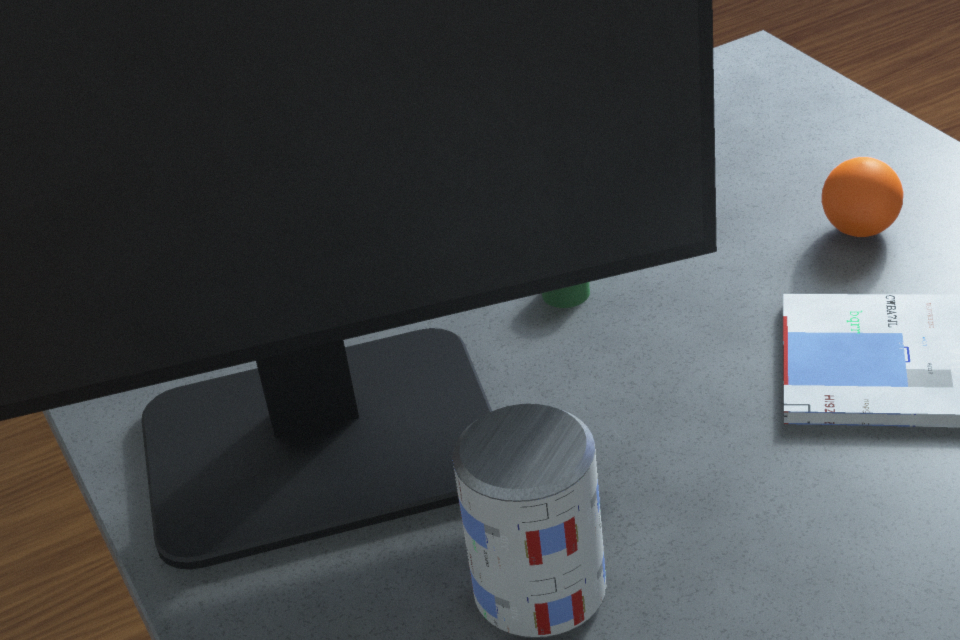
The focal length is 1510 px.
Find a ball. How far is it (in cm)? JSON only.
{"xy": [862, 197], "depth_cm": 105.0}
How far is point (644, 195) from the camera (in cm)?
91.4
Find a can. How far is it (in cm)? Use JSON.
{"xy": [531, 519], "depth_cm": 76.1}
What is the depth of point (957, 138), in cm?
277.6
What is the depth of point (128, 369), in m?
0.893
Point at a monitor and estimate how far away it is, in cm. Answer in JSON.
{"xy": [323, 225], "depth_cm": 87.0}
